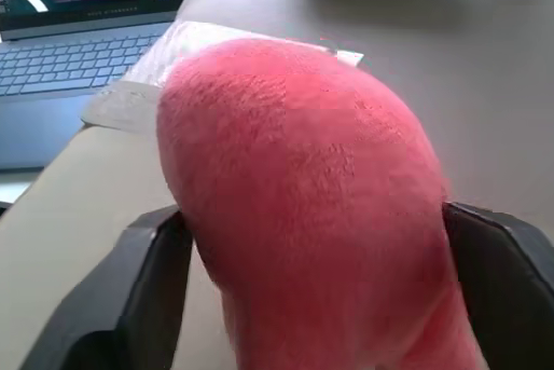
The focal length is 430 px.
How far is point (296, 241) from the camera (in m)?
0.081
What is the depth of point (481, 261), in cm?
8.5
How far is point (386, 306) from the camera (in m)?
0.088
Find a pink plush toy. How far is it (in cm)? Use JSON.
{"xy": [307, 207], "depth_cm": 8.1}
